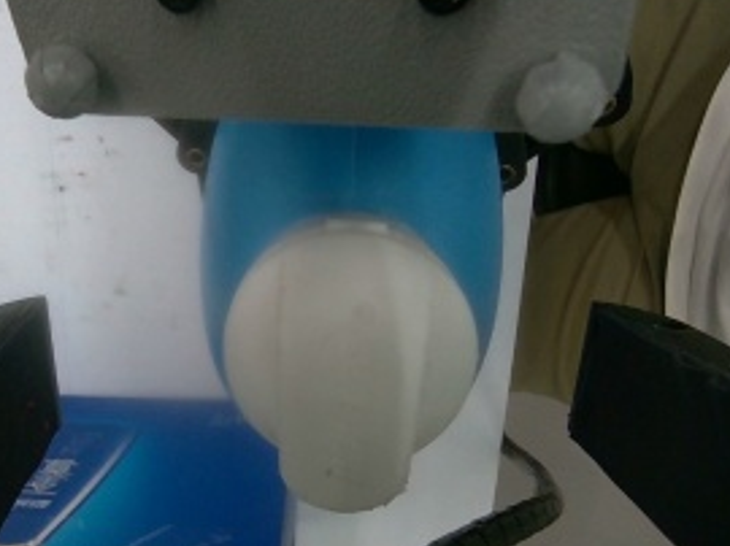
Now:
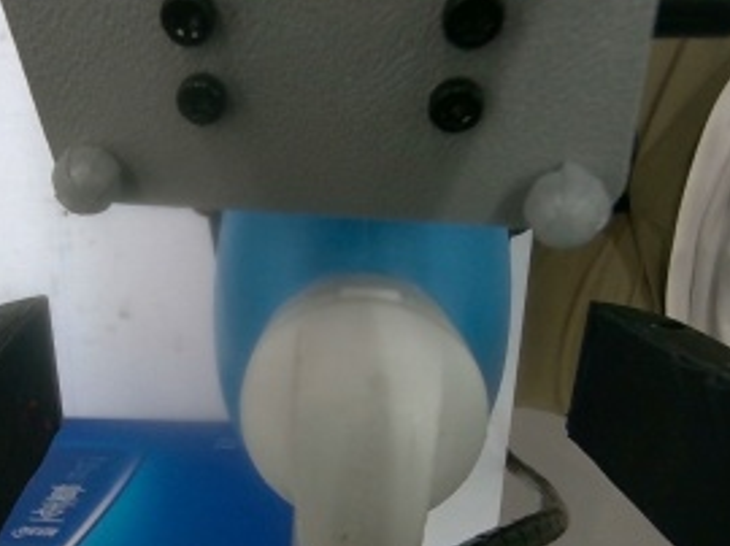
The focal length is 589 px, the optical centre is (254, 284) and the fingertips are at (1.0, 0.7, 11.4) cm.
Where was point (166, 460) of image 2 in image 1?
[160, 437]
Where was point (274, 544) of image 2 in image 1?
[266, 518]
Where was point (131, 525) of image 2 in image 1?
[124, 498]
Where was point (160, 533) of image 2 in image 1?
[153, 506]
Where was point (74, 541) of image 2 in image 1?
[66, 513]
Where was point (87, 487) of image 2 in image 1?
[81, 462]
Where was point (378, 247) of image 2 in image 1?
[366, 186]
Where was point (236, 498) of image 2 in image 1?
[230, 474]
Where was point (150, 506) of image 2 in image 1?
[143, 480]
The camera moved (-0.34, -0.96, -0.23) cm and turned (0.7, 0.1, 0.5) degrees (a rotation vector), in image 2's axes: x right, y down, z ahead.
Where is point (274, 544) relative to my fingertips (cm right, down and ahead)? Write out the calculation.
In image 1: (266, 518)
Lens distortion: small
With the camera's turn undone = (266, 518) rotated by (-0.7, -0.1, -0.5) degrees = (267, 526)
Disparity in y = 526 - 544 = -18 px
Pixels from centre = 526 - 284 = 242 px
Depth = (focal length × move down - pixels from centre × move ahead) / disparity = (589 × (-0.96) - 242 × (-0.23)) / (-18) = (-565.44 - (-55.66)) / (-18) = -509.78 / (-18) = 28.3 cm
Right of the camera = (x - centre x) × depth / focal length = (274 - 254) × 28.3 / 589 = 1.0 cm
Down from the camera = (y - centre y) × depth / focal length = (544 - 284) × 28.3 / 589 = 12.5 cm
From the fingertips = (right, down, depth) - fingertips = (1.0, 12.5, 28.3) - (1.0, 0.7, 11.4) = (0.0, 11.8, 16.9) cm
Between the fingers? no
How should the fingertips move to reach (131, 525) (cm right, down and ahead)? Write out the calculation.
In image 1: (124, 498)
Lens distortion: small
With the camera's turn undone = (124, 498) rotated by (-0.7, -0.1, -0.5) degrees = (124, 507)
Disparity in y = 507 - 525 = -18 px
Pixels from centre = 507 - 284 = 223 px
Depth = (focal length × move down - pixels from centre × move ahead) / disparity = (589 × (-0.96) - 223 × (-0.23)) / (-18) = (-565.44 - (-51.29)) / (-18) = -514.15 / (-18) = 28.6 cm
Right of the camera = (x - centre x) × depth / focal length = (131 - 254) × 28.6 / 589 = -6.0 cm
Down from the camera = (y - centre y) × depth / focal length = (525 - 284) × 28.6 / 589 = 11.7 cm
From the fingertips = (right, down, depth) - fingertips = (-6.0, 11.7, 28.6) - (1.0, 0.7, 11.4) = (-7.0, 11.0, 17.2) cm
Between the fingers? no
